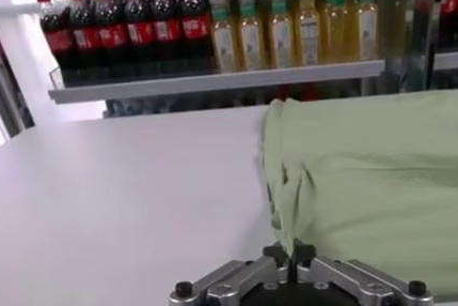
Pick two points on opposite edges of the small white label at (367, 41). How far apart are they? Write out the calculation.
Actual size: about 11.1 cm
Edge pixels: (367, 12), (368, 59)
Apparent size = sqrt((368 - 367)^2 + (59 - 12)^2) = 47 px
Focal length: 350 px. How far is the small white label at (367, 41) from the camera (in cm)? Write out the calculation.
Depth = focal length * actual size / apparent size = 350 * 11.1 / 47 = 82.7 cm
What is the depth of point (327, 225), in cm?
25.4
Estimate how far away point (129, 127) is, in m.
0.445
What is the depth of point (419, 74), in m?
0.807
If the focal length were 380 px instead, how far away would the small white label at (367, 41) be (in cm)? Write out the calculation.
Depth = focal length * actual size / apparent size = 380 * 11.1 / 47 = 89.7 cm
